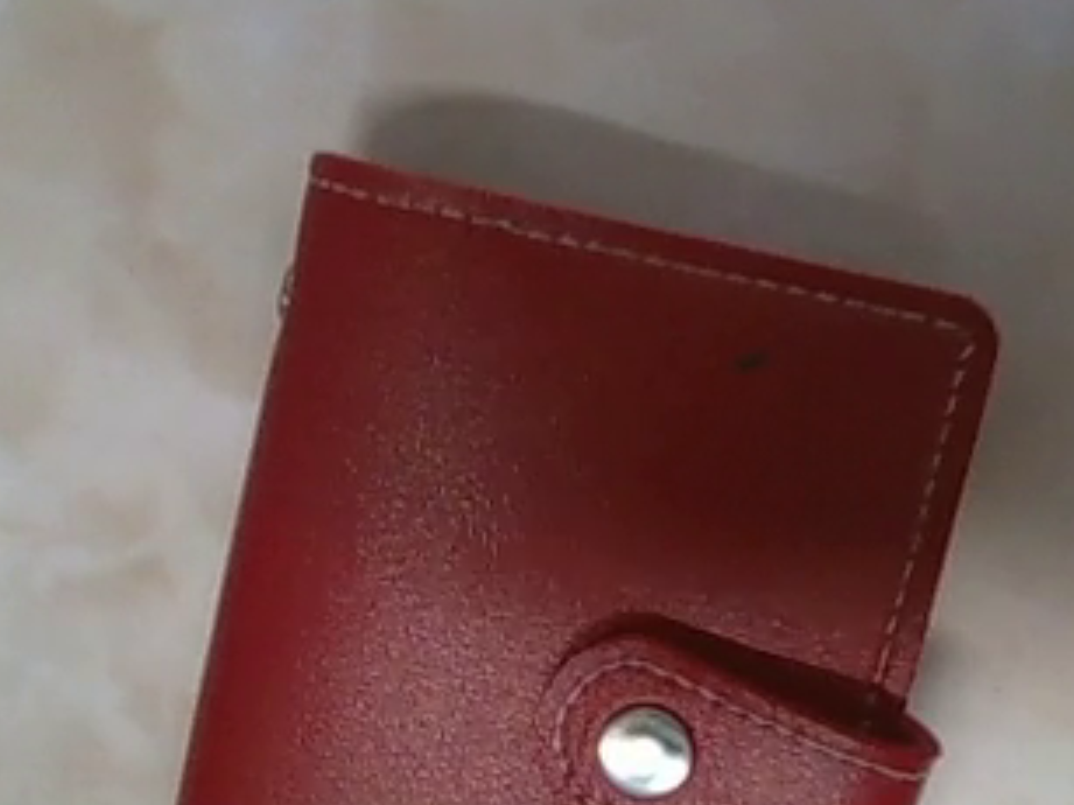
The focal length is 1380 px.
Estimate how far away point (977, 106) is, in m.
0.15
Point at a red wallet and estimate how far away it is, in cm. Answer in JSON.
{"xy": [561, 743], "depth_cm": 14.5}
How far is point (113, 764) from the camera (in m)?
0.18
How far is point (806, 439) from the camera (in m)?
0.14
